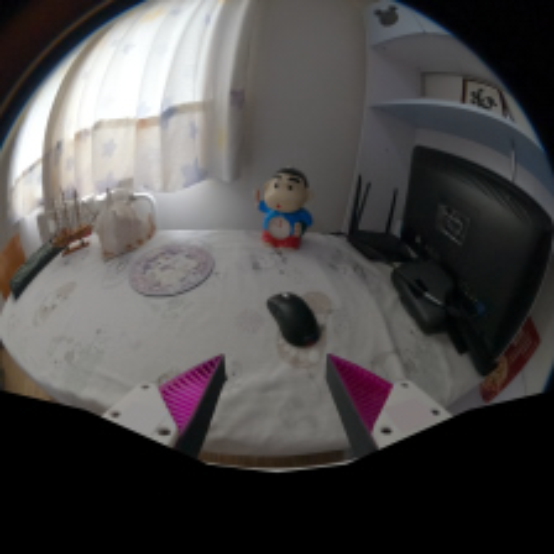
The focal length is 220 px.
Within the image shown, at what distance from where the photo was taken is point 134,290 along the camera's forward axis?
1.323 feet

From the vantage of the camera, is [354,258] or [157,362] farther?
[354,258]

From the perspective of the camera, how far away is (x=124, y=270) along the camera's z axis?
45.1 cm

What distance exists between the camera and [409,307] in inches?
17.10

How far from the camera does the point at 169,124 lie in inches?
20.46

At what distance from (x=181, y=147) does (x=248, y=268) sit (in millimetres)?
496

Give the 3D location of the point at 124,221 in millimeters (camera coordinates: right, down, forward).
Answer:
(-426, -153, 479)

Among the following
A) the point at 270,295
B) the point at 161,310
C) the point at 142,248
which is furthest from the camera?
the point at 142,248

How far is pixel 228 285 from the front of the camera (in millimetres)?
460

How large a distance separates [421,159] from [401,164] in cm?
41.0

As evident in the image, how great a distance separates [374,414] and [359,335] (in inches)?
12.90

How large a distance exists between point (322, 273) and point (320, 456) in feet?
1.364

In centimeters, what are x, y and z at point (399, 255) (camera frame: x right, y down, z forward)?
(39.6, -6.5, 62.2)

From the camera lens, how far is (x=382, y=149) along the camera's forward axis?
2.310 feet

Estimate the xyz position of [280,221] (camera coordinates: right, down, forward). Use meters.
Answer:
(0.009, -0.145, 0.562)

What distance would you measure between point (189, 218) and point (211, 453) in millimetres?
906

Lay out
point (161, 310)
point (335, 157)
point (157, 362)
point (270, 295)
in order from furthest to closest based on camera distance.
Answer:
point (335, 157)
point (270, 295)
point (161, 310)
point (157, 362)

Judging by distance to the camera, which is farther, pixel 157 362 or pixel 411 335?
pixel 411 335

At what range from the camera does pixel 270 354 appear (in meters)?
0.332

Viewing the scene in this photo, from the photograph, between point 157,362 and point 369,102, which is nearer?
point 157,362

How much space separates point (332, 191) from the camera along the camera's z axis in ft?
2.804

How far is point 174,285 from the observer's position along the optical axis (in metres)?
0.435

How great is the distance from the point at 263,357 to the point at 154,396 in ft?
0.838
